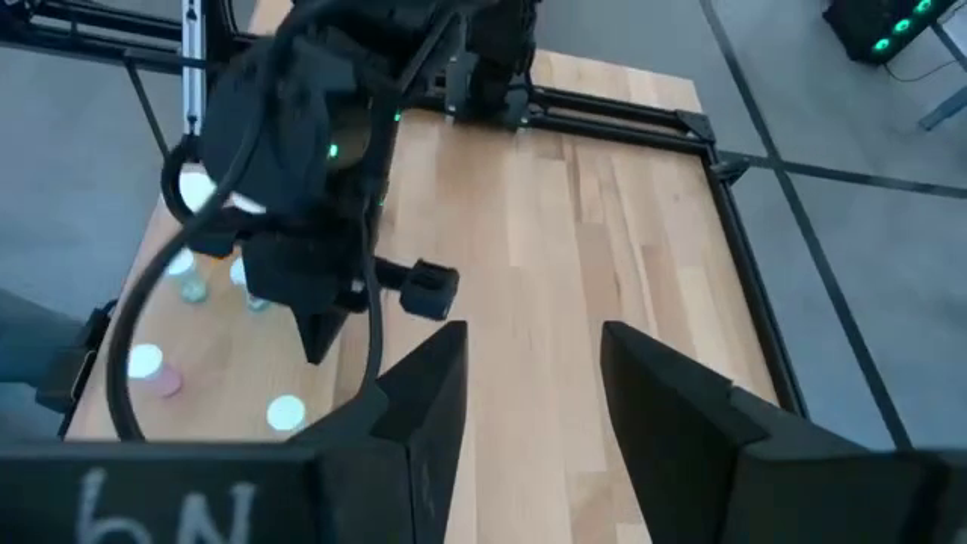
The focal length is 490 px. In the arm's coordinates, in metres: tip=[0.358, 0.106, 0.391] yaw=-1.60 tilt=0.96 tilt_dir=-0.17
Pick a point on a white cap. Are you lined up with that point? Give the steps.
White cap: at (287, 408)
Where the gripper would land if it went straight down: (406, 532)
Error right in the picture ≈ -0.103 m
Error up in the picture ≈ 0.070 m
Picture right, in the arm's axes = (cos(yaw), sin(yaw)) = (cos(-1.60), sin(-1.60)) = (-0.029, -1.000)
Picture up, in the arm's axes = (-sin(yaw), cos(yaw)) = (1.000, -0.029)
Move = error right × picture right + error up × picture up = -0.103 × (-0.029, -1.000) + 0.070 × (1.000, -0.029) = (0.073, 0.101) m
New position = tip + move = (0.358, 0.106) + (0.073, 0.101) = (0.431, 0.207) m
Distance to move = √(0.073² + 0.101²) = 0.125 m
Lined up (within 0.02 m)? 0.125 ≥ 0.02, so no
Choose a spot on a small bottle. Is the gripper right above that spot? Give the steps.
Small bottle: at (186, 271)
Where the gripper would land if it went straight down: (406, 532)
Error right in the picture ≈ -0.208 m
Error up in the picture ≈ 0.178 m
Picture right, in the arm's axes = (cos(yaw), sin(yaw)) = (cos(-1.60), sin(-1.60)) = (-0.029, -1.000)
Picture up, in the arm's axes = (-sin(yaw), cos(yaw)) = (1.000, -0.029)
Move = error right × picture right + error up × picture up = -0.208 × (-0.029, -1.000) + 0.178 × (1.000, -0.029) = (0.184, 0.203) m
New position = tip + move = (0.358, 0.106) + (0.184, 0.203) = (0.542, 0.309) m
Distance to move = √(0.184² + 0.203²) = 0.274 m
Lined up (within 0.02 m)? 0.274 ≥ 0.02, so no
